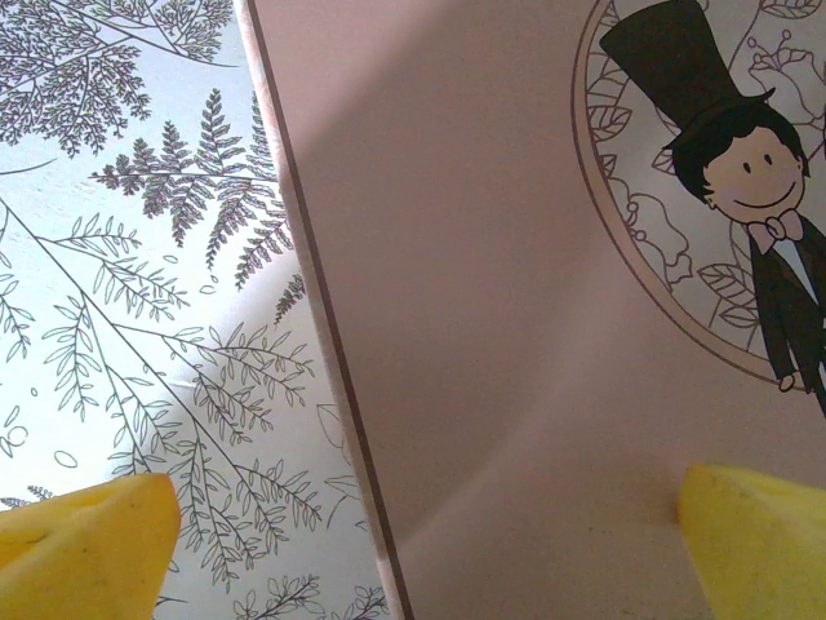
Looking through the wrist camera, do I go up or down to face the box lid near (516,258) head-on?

Up.

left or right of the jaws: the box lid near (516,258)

Right.

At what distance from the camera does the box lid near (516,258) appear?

~11.2 cm.

